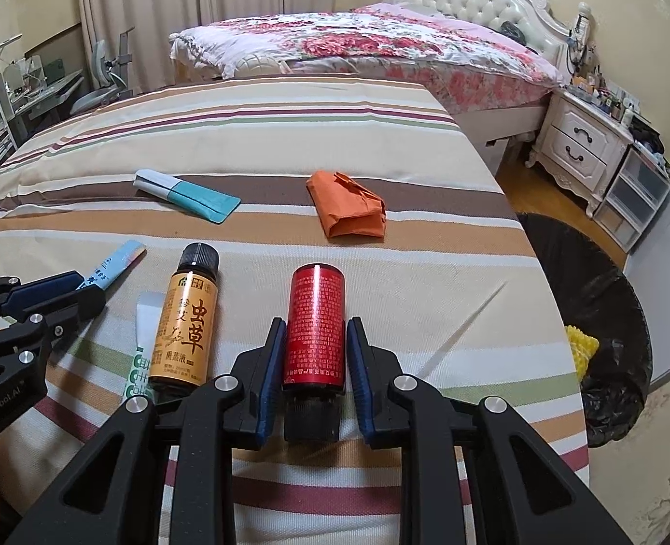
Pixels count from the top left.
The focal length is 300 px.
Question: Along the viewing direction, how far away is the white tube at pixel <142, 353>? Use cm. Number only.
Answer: 10.4

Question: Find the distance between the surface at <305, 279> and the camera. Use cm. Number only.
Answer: 12.0

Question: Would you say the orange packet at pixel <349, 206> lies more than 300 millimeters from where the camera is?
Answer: No.

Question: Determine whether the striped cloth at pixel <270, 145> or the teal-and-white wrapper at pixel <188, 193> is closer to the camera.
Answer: teal-and-white wrapper

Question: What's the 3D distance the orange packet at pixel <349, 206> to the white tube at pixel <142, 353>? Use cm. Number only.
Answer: 12.6

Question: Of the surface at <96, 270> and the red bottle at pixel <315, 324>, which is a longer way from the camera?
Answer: surface at <96, 270>

